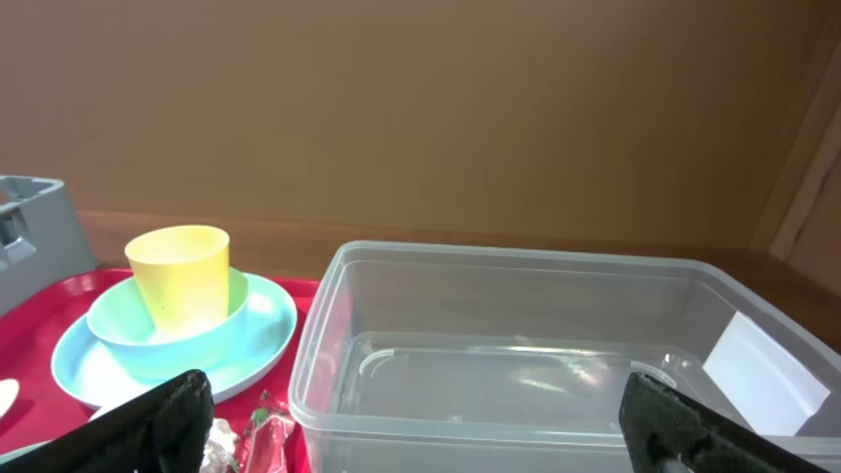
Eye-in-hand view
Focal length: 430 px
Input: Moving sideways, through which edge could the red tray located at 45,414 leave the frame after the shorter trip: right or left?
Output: Left.
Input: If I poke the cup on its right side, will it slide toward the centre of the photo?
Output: No.
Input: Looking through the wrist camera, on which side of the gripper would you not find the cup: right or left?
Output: Right.
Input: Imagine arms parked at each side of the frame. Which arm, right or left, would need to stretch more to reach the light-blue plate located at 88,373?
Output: Right.
